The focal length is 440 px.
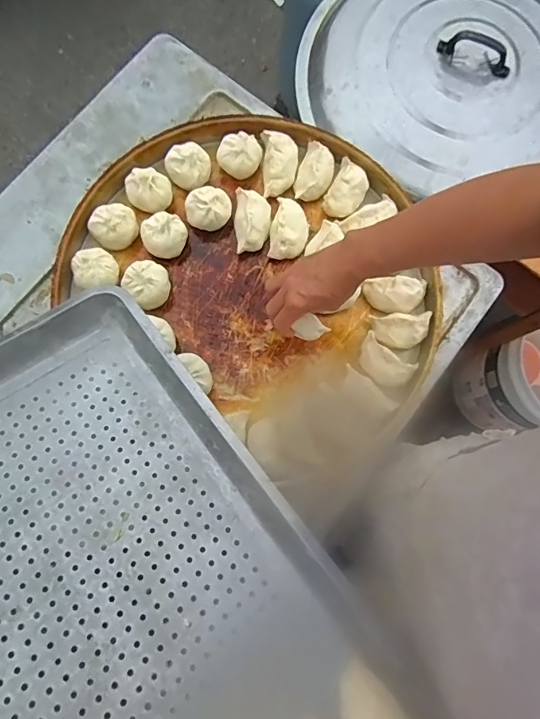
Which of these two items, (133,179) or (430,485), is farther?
(133,179)

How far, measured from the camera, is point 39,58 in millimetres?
1590

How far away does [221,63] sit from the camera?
5.252ft

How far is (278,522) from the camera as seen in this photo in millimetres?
459

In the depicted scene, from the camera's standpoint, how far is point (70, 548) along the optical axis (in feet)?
1.470

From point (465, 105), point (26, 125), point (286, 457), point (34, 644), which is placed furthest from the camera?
point (26, 125)

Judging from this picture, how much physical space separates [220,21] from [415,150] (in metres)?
1.268

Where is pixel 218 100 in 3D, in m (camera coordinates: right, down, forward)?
(-0.091, -0.454, 0.789)

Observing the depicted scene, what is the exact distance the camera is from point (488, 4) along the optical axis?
77.6cm

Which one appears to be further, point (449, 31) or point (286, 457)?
point (449, 31)

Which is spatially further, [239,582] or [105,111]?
[105,111]

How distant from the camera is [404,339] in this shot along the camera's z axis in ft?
2.104

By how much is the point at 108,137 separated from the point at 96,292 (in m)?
0.380

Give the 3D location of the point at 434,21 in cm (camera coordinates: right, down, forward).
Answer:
(27.8, -57.2, 76.7)

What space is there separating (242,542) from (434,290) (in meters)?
0.441

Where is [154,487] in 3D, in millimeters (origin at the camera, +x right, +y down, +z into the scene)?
(-126, 141, 481)

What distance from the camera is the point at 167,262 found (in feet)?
2.263

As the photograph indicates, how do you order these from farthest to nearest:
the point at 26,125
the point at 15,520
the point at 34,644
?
the point at 26,125 > the point at 15,520 > the point at 34,644

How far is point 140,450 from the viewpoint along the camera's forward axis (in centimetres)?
49.8

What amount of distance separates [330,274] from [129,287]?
0.294 m

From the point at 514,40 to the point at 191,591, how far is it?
0.960 metres

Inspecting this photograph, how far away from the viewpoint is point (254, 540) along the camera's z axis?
0.458 m

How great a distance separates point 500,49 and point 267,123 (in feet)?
1.282
